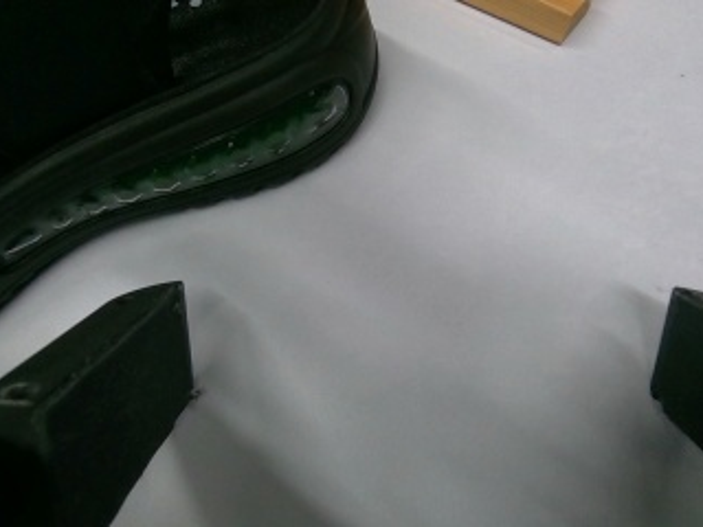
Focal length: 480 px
the spot at pixel (455, 486) distance from lens: 0.092 metres
the spot at pixel (596, 106) distance from lens: 0.130 metres
the spot at pixel (266, 192) distance from lens: 0.122 metres
the spot at pixel (262, 277) distance from lens: 0.113 metres
